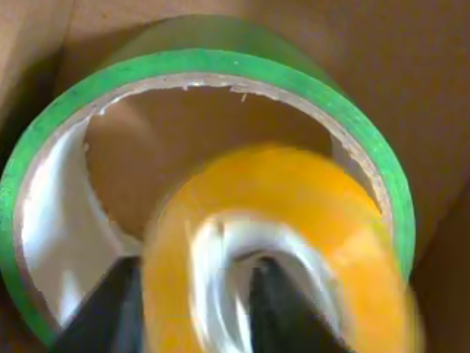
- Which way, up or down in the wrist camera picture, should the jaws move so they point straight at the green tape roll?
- Up
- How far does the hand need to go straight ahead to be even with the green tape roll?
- 10mm
